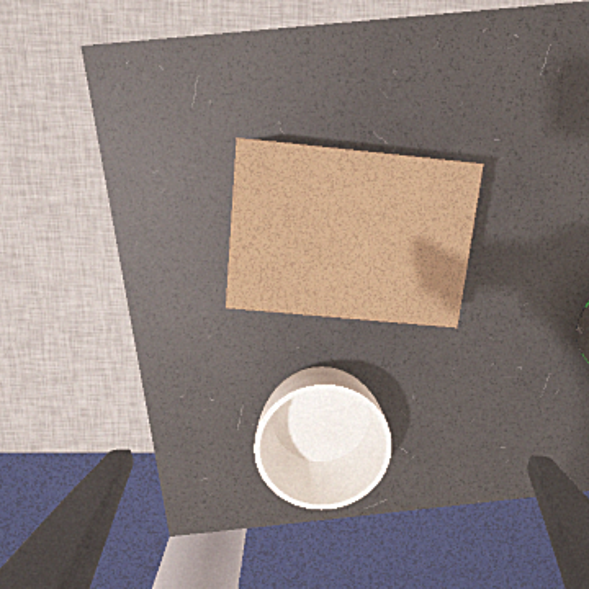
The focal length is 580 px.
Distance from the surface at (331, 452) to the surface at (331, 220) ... 223 millimeters
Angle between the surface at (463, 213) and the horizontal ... 0°
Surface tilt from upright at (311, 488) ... 4°
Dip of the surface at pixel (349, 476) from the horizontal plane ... 84°
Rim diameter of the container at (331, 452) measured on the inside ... 98 millimeters
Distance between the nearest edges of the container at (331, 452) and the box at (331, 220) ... 57 millimeters
